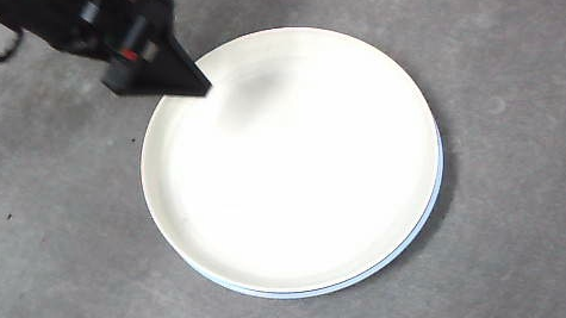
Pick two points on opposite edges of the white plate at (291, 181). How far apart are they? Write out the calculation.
Real size ≈ 20.3 cm
Edge pixels: (191, 265), (394, 62)
Size in the image = √((394 − 191)² + (265 − 62)²) = 287 px
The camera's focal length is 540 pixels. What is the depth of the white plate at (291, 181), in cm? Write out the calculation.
Distance from the camera = focal length × real size / size in the image = 540 × 20.3 / 287 = 38.2 cm
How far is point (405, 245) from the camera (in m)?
0.334
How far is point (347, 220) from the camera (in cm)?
37.0
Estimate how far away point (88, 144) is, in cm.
45.7
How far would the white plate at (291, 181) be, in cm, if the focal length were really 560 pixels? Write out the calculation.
Distance from the camera = focal length × real size / size in the image = 560 × 20.3 / 287 = 39.6 cm
